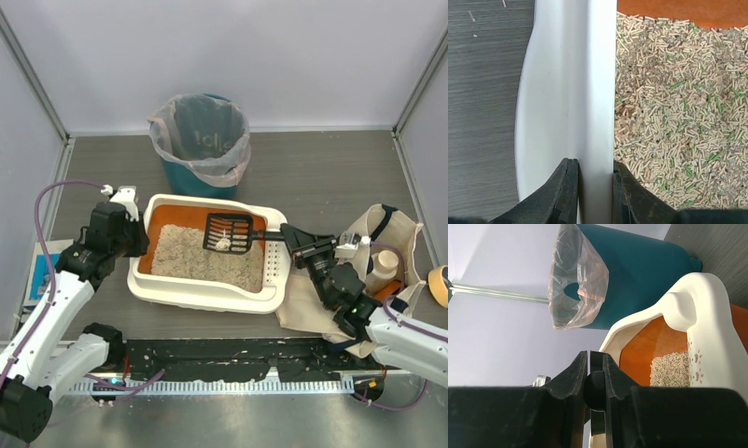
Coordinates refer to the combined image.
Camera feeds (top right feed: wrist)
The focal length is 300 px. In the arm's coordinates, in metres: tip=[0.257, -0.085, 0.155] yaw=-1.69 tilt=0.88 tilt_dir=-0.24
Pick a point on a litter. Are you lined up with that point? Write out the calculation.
Litter: pixel (715, 105)
Spot straight below the gripper: (594, 166)
Error right in the picture: about 0.137 m
Error up in the picture: about 0.042 m
Picture right, in the arm's axes = (cos(yaw), sin(yaw)) = (cos(-1.69), sin(-1.69)) = (-0.119, -0.993)
Picture up, in the arm's axes = (-sin(yaw), cos(yaw)) = (0.993, -0.119)
Move = error right * picture right + error up * picture up = 0.137 * (-0.119, -0.993) + 0.042 * (0.993, -0.119) = (0.025, -0.141) m
Target = tip + move = (0.257, -0.085) + (0.025, -0.141) = (0.282, -0.226) m
Distance to move = sqrt(0.025^2 + (-0.141)^2) = 0.143 m
Lined up (within 0.02 m)? 0.143 >= 0.02, so no
